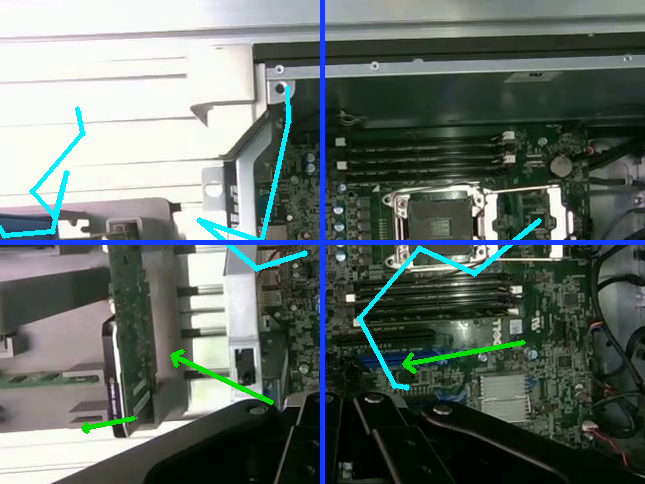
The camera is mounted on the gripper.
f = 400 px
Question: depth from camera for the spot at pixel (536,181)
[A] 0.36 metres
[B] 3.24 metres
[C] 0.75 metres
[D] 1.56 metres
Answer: A

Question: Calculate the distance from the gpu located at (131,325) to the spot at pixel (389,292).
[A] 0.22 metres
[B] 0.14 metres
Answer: A

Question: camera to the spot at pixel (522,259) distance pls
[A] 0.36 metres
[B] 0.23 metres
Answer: A

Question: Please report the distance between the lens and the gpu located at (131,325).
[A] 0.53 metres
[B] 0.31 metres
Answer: B

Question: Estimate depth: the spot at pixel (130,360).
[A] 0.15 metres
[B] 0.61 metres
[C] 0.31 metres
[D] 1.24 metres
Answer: C

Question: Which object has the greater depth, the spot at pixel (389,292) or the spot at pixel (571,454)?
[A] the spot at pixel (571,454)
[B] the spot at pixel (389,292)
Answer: B

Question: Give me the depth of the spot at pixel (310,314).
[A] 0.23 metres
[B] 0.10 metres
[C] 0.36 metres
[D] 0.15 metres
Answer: C

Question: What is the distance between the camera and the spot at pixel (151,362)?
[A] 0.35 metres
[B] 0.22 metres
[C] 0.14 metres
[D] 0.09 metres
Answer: A

